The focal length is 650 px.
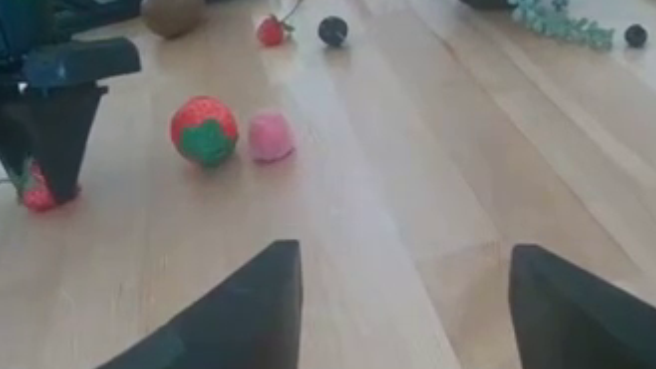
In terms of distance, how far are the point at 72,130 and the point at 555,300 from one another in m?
0.361

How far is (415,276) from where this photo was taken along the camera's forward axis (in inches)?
11.98

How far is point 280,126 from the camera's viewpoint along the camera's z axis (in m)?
0.411

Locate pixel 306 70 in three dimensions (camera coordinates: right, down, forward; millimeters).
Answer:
(-17, -89, 507)

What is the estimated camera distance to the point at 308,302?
0.305 m

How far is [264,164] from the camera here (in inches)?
16.10

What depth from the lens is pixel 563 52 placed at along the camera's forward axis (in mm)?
450

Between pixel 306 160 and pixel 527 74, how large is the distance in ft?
0.534

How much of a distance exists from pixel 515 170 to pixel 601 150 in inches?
1.91

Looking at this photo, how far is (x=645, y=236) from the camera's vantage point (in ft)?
0.967

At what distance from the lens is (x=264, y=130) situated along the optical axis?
0.407 m

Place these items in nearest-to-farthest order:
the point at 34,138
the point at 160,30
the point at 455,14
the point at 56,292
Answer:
the point at 56,292 < the point at 34,138 < the point at 455,14 < the point at 160,30

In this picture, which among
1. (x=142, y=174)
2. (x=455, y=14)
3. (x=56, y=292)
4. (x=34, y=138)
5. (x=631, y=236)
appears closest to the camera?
(x=631, y=236)

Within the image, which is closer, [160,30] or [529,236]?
[529,236]

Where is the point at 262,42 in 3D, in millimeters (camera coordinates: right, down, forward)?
(-57, -123, 565)

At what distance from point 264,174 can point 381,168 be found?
73 millimetres

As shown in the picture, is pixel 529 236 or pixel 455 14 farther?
pixel 455 14

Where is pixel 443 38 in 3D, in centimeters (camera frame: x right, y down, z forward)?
(9.1, -11.4, 50.4)

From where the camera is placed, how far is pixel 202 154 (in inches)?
16.04

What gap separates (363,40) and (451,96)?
12.6 centimetres

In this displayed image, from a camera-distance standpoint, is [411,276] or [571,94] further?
[571,94]

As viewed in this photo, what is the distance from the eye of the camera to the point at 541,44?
465 mm

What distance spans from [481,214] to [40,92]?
0.252 meters
